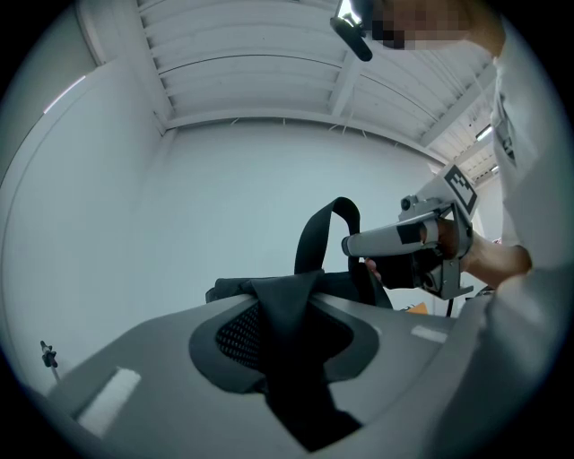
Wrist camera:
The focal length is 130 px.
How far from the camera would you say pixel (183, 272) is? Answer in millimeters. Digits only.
832
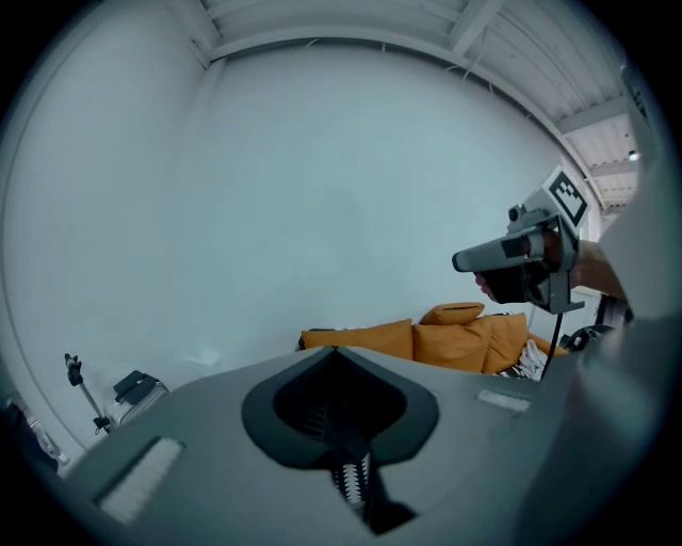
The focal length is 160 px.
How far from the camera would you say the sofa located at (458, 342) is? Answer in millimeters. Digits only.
710
